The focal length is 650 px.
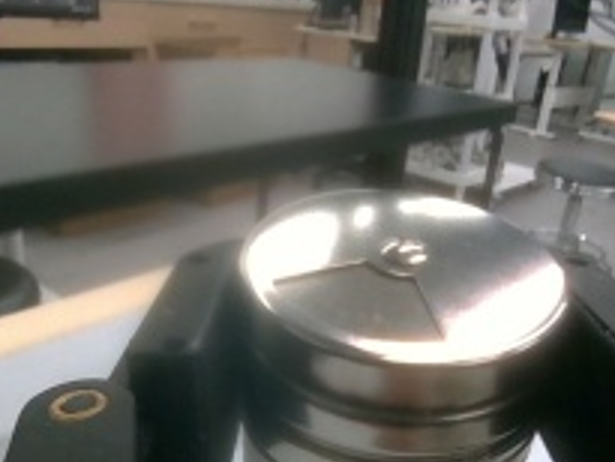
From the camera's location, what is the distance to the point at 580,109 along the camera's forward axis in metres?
5.363

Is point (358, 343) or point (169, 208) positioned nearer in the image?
point (358, 343)

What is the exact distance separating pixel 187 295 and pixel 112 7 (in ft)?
9.401

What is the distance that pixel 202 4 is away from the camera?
298.9 centimetres

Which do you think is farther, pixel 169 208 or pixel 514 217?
pixel 514 217

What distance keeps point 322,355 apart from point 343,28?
3107 millimetres

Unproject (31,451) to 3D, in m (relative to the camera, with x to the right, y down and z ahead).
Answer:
(-0.026, 0.021, 0.060)

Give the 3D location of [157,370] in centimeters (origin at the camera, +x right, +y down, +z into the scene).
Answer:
(-1.6, 1.5, 7.1)

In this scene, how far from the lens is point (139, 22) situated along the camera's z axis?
2.794 metres

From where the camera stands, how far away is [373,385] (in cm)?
6.8

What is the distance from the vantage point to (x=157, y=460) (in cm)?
7.3

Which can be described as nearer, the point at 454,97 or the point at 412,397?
the point at 412,397

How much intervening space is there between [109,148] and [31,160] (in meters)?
0.030

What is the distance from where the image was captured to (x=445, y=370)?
6.7 cm

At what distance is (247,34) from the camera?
3208 mm

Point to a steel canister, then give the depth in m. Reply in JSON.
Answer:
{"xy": [400, 391], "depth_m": 0.068}

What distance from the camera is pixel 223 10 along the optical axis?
121.46 inches
